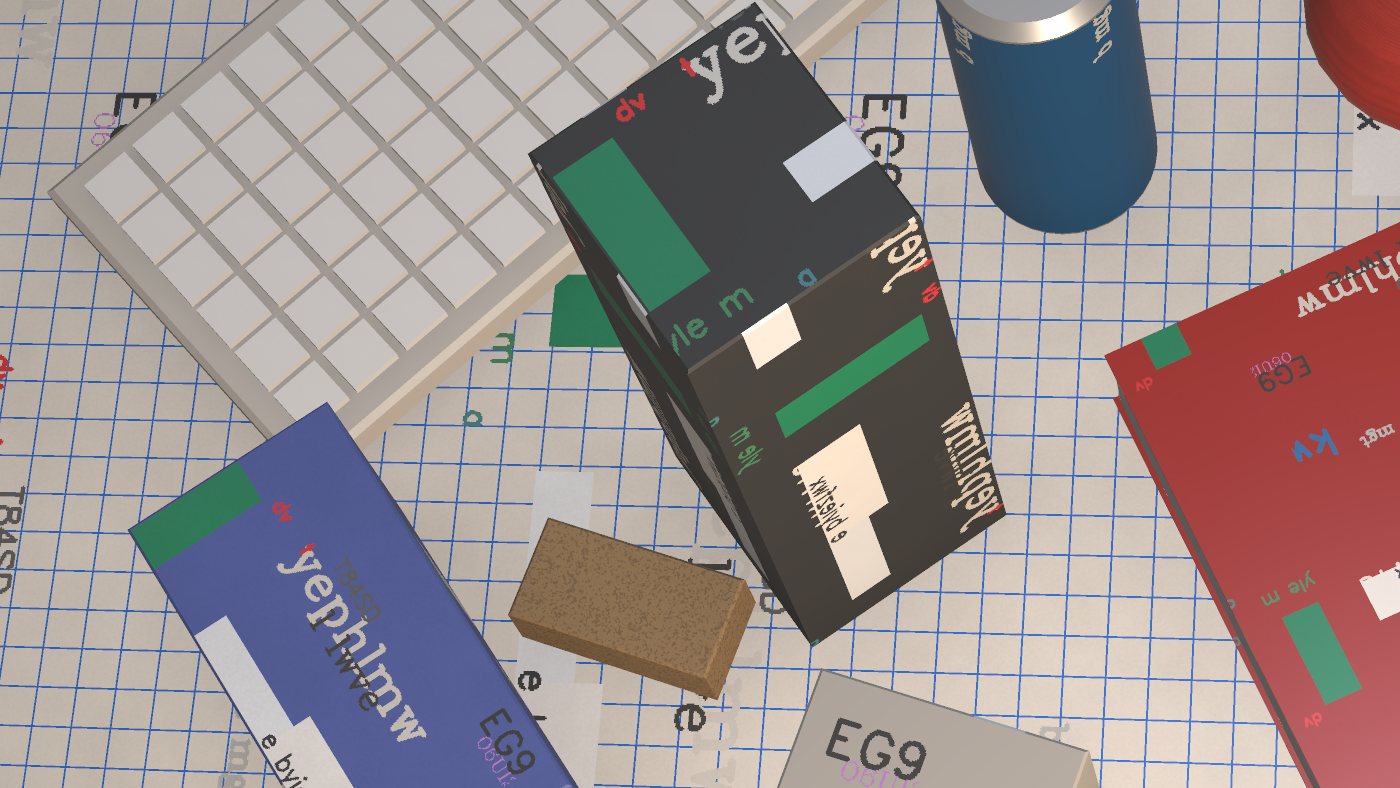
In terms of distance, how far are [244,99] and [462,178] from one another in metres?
0.075

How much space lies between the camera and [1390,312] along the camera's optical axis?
3.727 ft

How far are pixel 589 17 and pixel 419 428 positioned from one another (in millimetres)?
135

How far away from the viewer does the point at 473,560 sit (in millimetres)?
1191

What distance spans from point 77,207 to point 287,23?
0.278 feet

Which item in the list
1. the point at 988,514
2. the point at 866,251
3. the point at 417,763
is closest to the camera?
the point at 866,251

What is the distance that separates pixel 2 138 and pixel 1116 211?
1.139 feet

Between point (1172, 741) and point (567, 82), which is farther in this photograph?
point (567, 82)

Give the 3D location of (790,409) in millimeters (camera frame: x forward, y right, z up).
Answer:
(1021, 23, -4)

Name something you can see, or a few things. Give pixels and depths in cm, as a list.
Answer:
- box (632,608): 115.4 cm

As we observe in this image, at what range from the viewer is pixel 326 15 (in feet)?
4.089

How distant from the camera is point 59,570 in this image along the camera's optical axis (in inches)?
47.73

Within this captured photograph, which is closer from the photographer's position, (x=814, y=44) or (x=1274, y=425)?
(x=1274, y=425)

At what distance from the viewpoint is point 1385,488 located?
44.00 inches

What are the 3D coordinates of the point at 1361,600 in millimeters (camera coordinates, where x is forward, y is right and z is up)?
(1107, 179, -56)

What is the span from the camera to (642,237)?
3.231ft

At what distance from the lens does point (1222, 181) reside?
3.923ft

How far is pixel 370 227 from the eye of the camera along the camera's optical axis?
1.221m
